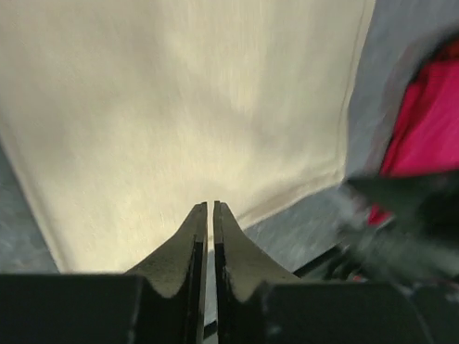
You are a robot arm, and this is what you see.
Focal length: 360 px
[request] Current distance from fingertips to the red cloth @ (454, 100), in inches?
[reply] Something like 14.5 inches.
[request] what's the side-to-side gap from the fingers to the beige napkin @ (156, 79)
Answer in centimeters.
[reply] It comes to 2.7 centimeters to the left.
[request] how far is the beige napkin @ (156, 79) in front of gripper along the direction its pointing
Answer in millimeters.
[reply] 71 millimeters ahead.
